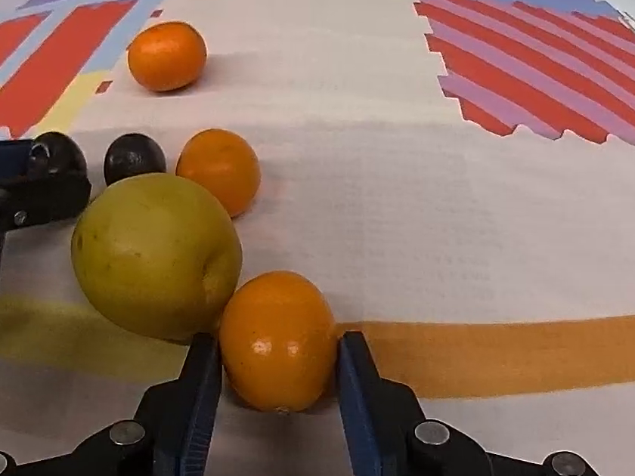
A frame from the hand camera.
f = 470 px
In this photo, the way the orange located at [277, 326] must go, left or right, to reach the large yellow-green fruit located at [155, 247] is left.
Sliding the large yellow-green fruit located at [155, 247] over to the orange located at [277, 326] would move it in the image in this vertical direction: down.
